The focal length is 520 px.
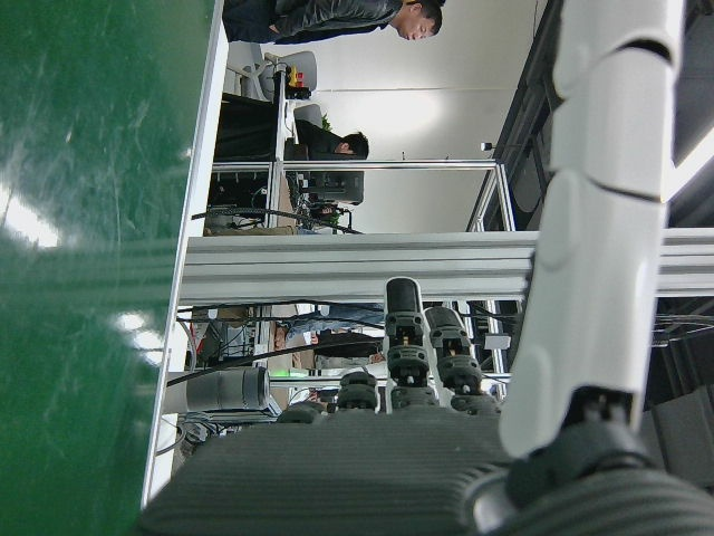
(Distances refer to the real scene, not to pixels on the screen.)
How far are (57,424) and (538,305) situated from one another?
17.8 centimetres

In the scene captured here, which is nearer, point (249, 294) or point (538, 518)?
point (538, 518)

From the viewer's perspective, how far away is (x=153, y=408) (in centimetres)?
28.1

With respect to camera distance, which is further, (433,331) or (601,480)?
(433,331)

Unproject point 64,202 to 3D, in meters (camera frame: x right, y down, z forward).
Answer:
(-0.108, -0.025, 0.189)

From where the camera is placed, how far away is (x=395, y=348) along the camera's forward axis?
205mm

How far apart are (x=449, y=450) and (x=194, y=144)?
1.088 ft

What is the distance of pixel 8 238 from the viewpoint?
6.13 inches

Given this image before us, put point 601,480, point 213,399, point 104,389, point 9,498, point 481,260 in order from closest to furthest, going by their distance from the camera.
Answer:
point 601,480 → point 9,498 → point 104,389 → point 481,260 → point 213,399

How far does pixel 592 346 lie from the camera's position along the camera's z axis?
0.214 ft

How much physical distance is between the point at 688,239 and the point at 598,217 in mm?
494

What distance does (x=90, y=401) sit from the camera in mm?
207

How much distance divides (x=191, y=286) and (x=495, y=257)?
0.909ft

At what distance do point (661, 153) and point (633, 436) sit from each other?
0.120ft

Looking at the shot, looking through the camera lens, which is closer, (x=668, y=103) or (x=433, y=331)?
(x=668, y=103)

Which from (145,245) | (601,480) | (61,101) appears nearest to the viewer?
(601,480)

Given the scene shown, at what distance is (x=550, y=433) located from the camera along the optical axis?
0.220 ft

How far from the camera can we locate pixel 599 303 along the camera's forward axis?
66mm

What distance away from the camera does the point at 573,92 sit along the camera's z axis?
0.07m

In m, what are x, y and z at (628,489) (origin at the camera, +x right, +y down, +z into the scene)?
(0.032, 0.025, 0.060)

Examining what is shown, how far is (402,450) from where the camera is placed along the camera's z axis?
8.4 cm

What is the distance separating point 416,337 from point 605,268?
15.2 cm

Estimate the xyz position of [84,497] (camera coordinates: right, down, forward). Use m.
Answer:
(-0.107, 0.088, 0.201)
